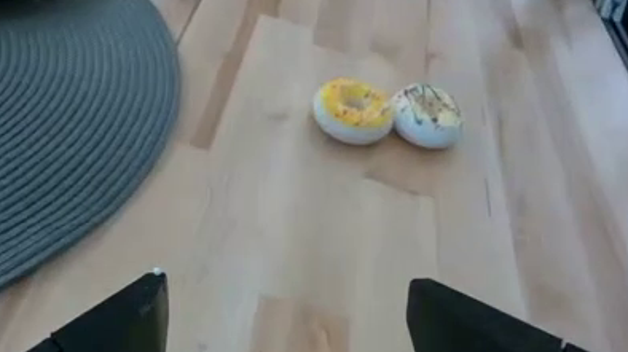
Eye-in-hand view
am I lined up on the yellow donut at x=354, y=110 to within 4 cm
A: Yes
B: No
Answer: B
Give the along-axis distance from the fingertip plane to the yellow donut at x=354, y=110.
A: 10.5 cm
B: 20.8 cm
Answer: B
